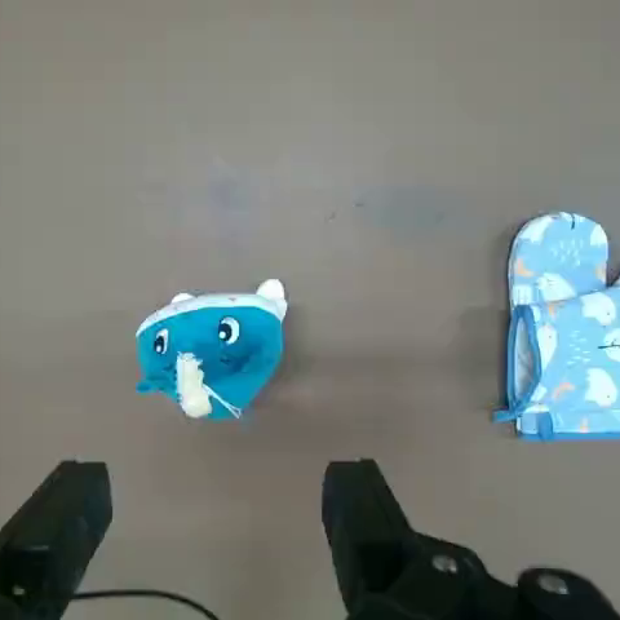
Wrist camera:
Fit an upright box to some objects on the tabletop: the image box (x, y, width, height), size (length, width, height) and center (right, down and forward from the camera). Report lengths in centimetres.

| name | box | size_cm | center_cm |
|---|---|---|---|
| blue plush toy | [137, 279, 150, 141] | [13.7, 11.0, 18.9] | [-9.2, 3.5, 50.2] |

